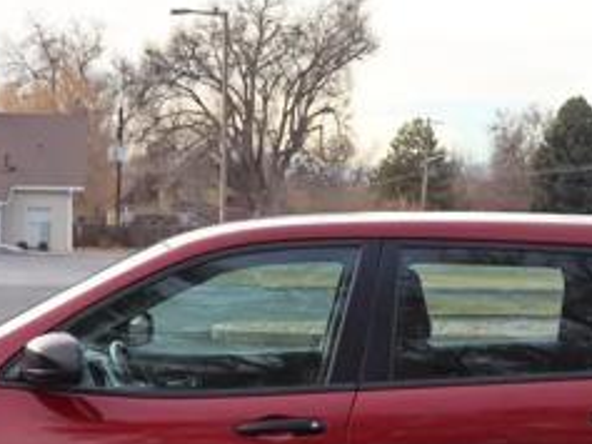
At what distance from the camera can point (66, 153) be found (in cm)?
7106

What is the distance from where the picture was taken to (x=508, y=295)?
14.9ft

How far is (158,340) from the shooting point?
14.9ft

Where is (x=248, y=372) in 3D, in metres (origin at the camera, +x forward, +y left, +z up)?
(4.48, 0.15, -0.46)

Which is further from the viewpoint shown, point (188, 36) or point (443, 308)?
point (188, 36)

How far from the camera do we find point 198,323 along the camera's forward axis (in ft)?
14.9

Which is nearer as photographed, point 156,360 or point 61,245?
point 156,360

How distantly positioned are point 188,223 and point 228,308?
72241 millimetres

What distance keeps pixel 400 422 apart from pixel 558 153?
58.5m

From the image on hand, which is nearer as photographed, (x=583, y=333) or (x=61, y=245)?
(x=583, y=333)

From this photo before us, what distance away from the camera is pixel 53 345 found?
430cm

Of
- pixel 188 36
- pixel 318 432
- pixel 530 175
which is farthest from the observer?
pixel 188 36

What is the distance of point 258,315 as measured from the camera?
15.3 feet

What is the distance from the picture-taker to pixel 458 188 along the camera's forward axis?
77.8 metres

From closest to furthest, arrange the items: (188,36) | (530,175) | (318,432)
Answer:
(318,432)
(530,175)
(188,36)

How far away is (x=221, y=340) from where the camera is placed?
14.9ft

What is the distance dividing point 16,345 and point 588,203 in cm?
5701

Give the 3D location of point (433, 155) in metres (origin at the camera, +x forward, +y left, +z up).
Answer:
(79.08, -7.36, 3.52)

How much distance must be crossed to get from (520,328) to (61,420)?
1437 millimetres

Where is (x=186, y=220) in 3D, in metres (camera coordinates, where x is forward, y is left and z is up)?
(78.96, 5.91, 0.05)

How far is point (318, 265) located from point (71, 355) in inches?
33.3

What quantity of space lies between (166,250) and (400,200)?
70.7 meters

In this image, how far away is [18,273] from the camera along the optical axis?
44.6m
